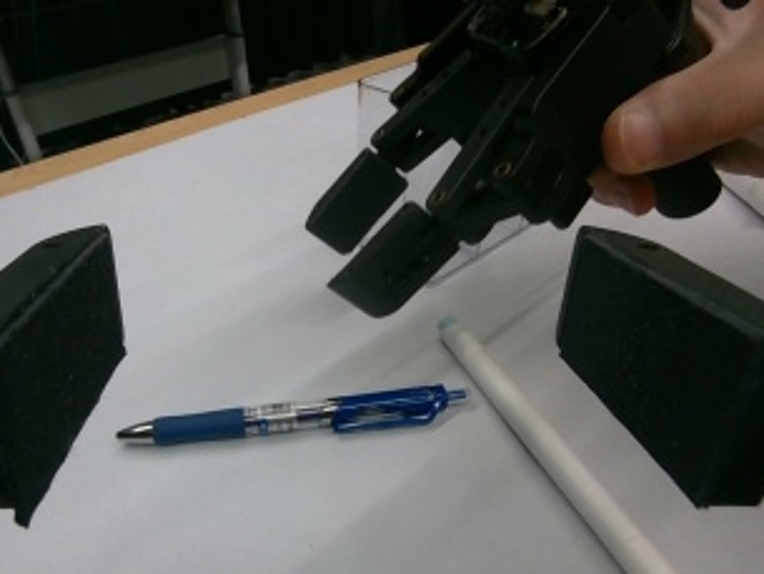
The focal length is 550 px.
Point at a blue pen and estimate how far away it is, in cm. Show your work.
Position in the image: (407, 407)
Edge pixels: (124, 438), (452, 402)
Span in pixels = sqrt((452 - 124)^2 + (438 - 402)^2) = 330 px
True span ≈ 14.1 cm
Depth = focal length * true span / span in pixels = 550 * 14.1 / 330 = 23.5 cm
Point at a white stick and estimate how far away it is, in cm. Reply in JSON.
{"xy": [629, 547], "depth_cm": 17.6}
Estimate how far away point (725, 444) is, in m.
0.064
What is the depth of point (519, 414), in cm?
22.0
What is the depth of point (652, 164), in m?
0.148
